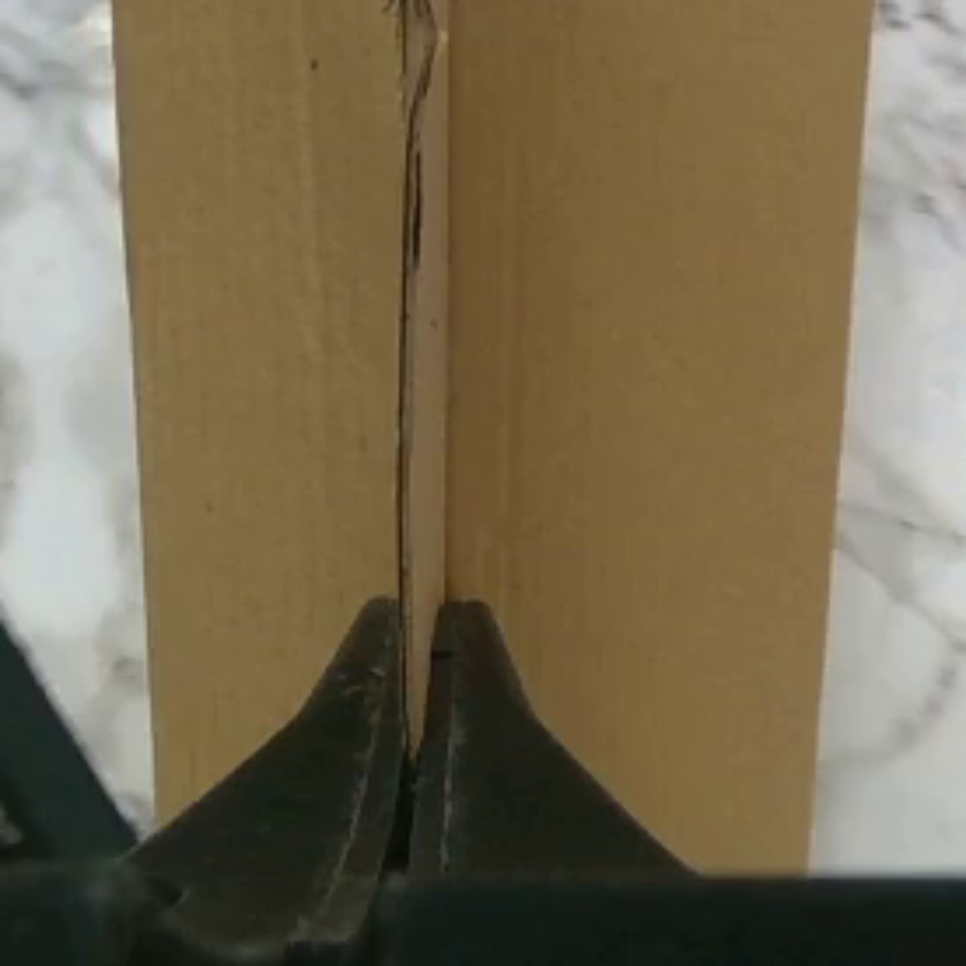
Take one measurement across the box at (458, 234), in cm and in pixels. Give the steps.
Real span ≈ 9.2 cm
Edge pixels: (131, 234), (852, 234)
Span in the image = 852 − 131 = 721 px
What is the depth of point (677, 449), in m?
0.170
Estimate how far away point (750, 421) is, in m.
0.178
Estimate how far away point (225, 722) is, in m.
0.171
